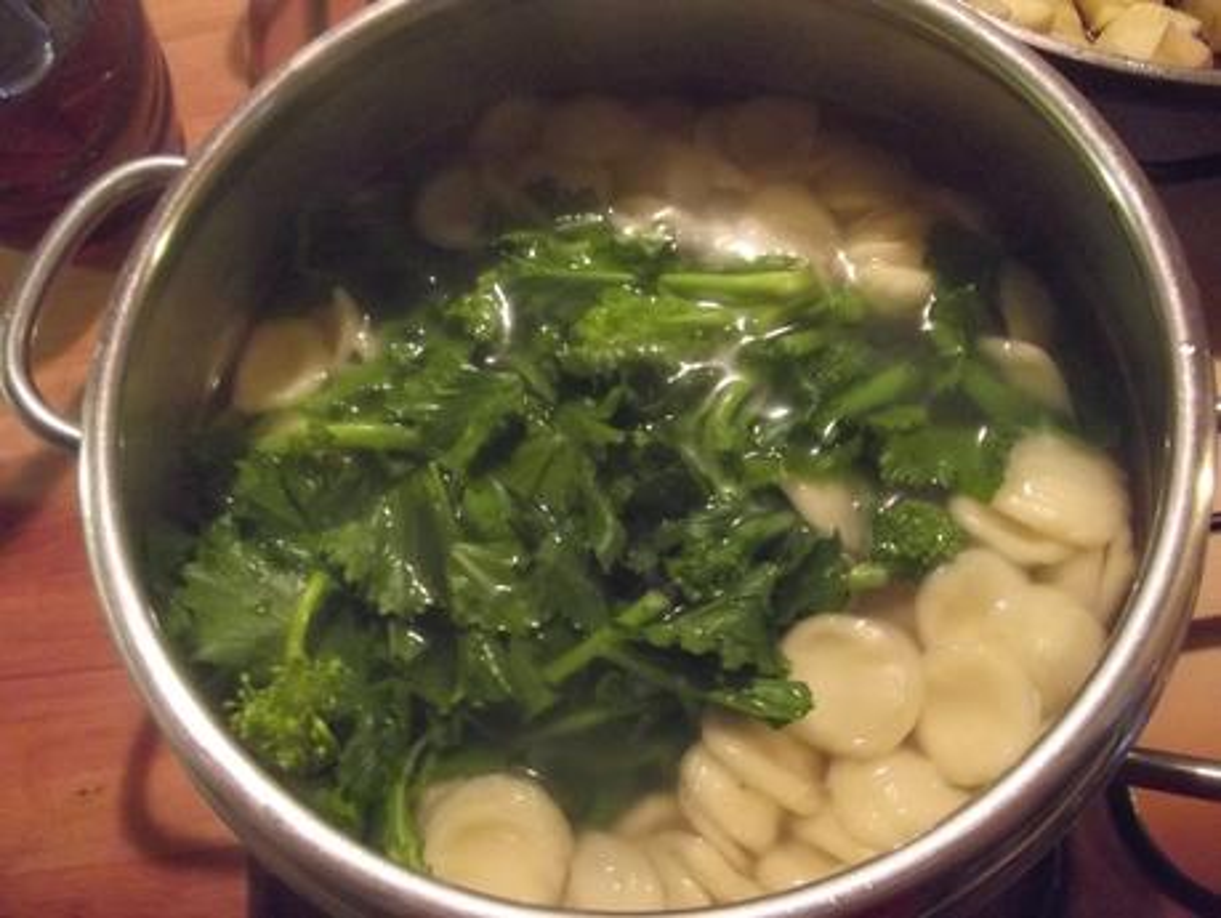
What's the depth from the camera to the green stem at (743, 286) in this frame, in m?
0.495 meters

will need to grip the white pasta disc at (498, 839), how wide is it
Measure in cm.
2.8 centimeters

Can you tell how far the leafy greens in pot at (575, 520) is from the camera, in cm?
46.5 centimeters

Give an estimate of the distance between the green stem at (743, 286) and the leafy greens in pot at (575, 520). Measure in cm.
6.5 centimeters

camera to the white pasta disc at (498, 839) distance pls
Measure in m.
0.444 meters

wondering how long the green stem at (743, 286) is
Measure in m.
0.033 meters

